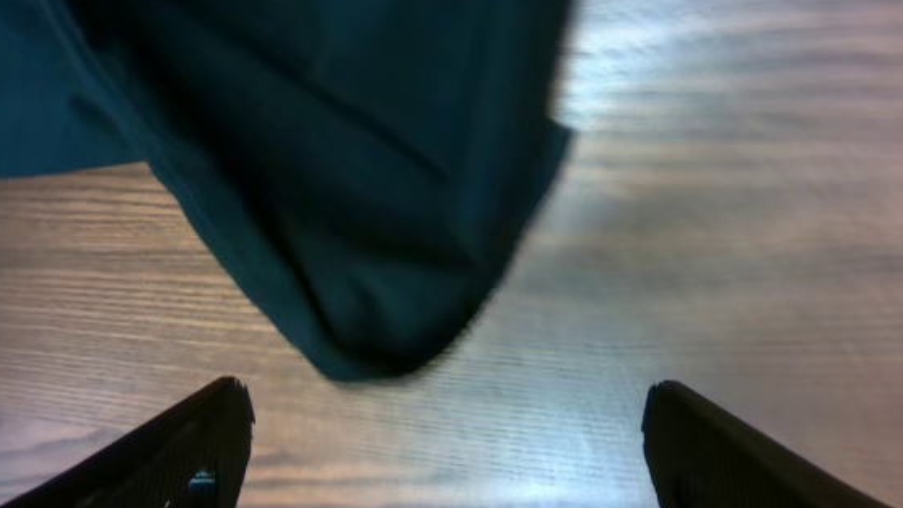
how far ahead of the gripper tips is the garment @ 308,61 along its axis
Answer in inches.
5.3

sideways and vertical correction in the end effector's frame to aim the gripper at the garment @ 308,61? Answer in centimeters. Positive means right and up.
(-5.3, 4.1)

